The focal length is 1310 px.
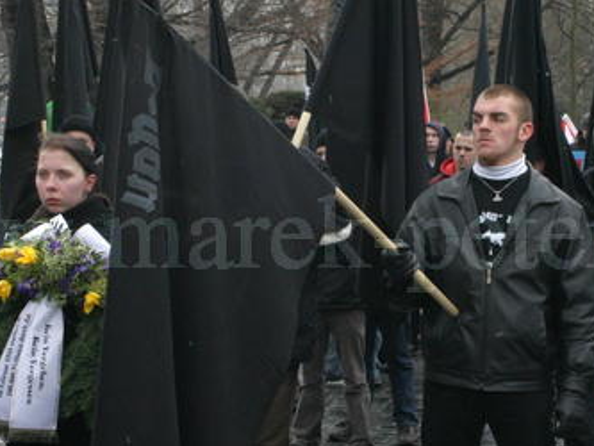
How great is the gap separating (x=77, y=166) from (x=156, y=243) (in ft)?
3.18

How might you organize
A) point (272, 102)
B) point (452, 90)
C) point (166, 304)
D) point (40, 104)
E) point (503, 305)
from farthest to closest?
point (452, 90) → point (272, 102) → point (40, 104) → point (503, 305) → point (166, 304)

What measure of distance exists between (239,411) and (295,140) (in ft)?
3.74

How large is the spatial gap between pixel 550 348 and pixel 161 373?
5.79ft

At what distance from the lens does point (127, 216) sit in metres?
4.20

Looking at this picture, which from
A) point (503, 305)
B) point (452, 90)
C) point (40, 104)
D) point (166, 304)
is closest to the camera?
point (166, 304)

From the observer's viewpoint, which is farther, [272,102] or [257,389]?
[272,102]

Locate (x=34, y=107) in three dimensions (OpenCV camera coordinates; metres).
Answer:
(-1.83, -0.80, 9.30)

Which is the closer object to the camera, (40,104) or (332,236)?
(332,236)

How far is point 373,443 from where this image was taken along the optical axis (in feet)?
29.3

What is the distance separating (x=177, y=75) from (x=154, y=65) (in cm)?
8

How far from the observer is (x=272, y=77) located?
23.1 meters

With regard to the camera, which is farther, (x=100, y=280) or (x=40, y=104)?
(x=40, y=104)

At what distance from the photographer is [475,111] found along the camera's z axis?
5.35 meters

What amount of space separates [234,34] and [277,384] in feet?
51.5

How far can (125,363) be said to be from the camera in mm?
4108

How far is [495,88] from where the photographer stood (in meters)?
5.47

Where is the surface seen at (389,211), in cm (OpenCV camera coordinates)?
(46, -6, 644)

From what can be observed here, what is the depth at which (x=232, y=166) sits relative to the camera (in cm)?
442

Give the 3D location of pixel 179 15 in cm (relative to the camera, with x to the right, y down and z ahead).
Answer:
(-158, -279, 1780)

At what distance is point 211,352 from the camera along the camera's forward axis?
433cm

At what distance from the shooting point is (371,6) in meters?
6.33

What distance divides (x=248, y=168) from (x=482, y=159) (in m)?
1.33
